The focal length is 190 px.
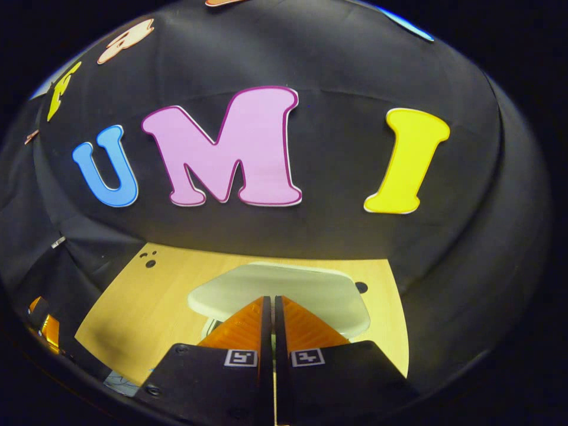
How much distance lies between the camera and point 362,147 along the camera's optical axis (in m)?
0.34

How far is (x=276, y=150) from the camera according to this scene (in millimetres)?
367

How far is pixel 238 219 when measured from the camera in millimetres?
528

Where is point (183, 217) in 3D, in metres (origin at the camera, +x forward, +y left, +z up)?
(0.544, 0.313, -0.014)

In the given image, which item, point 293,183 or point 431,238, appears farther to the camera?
point 431,238

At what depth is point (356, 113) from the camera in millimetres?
294

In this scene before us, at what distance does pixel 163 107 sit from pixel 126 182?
0.30 m

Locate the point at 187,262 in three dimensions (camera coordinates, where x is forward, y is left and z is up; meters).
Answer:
(0.694, 0.395, -0.230)

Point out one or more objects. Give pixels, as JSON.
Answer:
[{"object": "lid", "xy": [298, 290]}]

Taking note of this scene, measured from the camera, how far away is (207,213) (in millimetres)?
519

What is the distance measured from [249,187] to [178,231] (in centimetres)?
36.6

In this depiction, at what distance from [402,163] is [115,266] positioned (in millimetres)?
1378

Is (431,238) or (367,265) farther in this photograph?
(367,265)

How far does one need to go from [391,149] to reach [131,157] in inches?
25.19

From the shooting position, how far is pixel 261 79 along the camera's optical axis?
266mm

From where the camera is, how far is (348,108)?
11.40 inches

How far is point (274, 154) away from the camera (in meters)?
0.37

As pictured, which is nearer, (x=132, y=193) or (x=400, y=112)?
(x=400, y=112)
